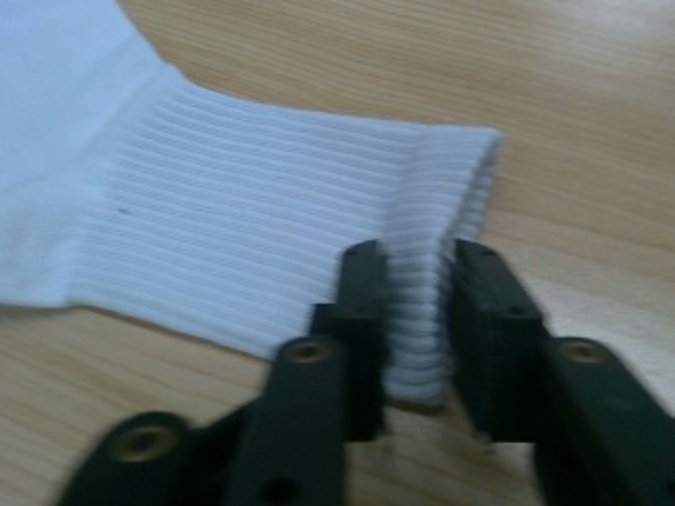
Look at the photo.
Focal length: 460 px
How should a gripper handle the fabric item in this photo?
Pinch it gently but firmly and lift slowly so the fabric doesn't slip or snag.

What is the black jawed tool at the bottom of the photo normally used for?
It is used for grasping and holding objects so they can be picked up or moved.

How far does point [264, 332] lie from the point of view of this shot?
Point [264, 332] appears at a camera distance of 12.1 centimeters.

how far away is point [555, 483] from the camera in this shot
The z-distance from the camera to point [555, 483] is 6.6 centimeters.

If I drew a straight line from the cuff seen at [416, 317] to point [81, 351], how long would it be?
The straight-line distance between the cuff seen at [416, 317] and point [81, 351] is 9.5 centimeters.

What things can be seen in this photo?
White ribbed fabric, black gripper fingers, wood-grain surface

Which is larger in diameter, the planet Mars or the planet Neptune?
Neptune is much larger in diameter than Mars.

